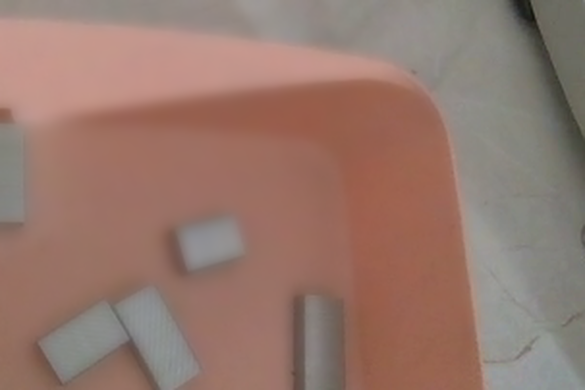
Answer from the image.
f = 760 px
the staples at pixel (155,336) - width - 0.012 m
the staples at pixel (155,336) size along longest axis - 0.026 m
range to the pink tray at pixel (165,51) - 0.175 m
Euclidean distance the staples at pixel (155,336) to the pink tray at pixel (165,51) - 0.071 m
